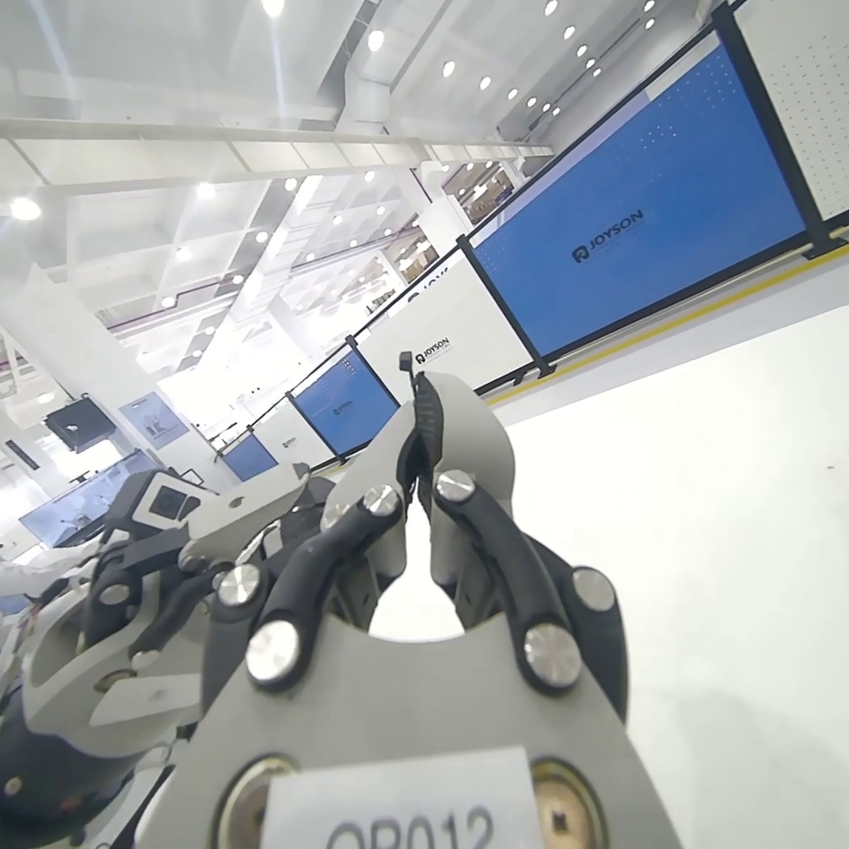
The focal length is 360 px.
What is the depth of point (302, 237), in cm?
523.0
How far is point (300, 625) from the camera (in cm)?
6.0
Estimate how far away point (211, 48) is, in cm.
269.1
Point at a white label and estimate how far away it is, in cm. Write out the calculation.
Pixel: (474, 800)
Edge pixels: (268, 798), (534, 798)
Span in the image = 534 - 268 = 266 px
Actual span ≈ 3.2 cm
Depth = focal length · actual span / span in the image = 360 · 3.2 / 266 = 4.3 cm
